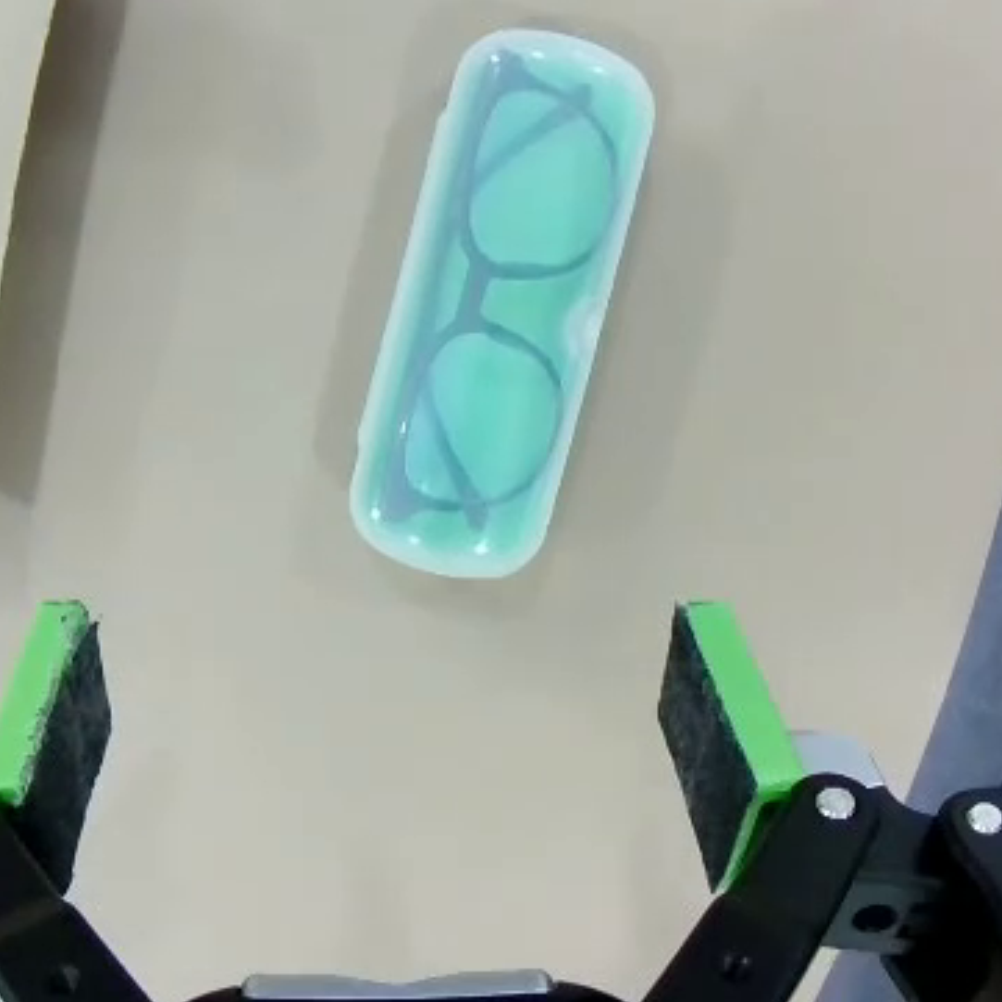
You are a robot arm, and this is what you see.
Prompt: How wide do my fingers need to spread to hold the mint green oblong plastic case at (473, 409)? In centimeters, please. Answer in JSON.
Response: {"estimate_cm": 6.3}

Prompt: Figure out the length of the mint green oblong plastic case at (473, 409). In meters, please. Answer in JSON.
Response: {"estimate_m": 0.171}

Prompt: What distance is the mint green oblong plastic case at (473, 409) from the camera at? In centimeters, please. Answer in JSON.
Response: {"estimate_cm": 30.2}

